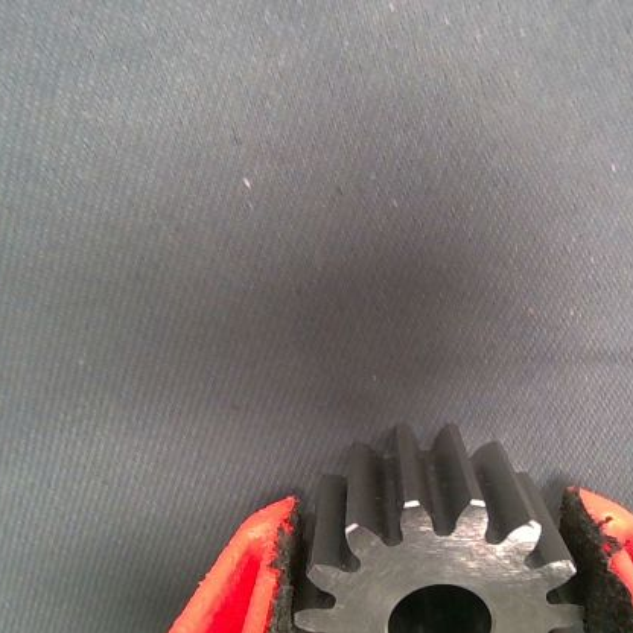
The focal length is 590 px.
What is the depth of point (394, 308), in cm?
8.6
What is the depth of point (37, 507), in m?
0.095
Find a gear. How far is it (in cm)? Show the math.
Location: (442, 556)
Endpoints: (309, 578), (568, 578)
Size in the image = 568 - 309 = 259 px
Real size: about 3.4 cm
Depth = focal length * real size / size in the image = 590 * 3.4 / 259 = 7.7 cm
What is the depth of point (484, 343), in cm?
8.8
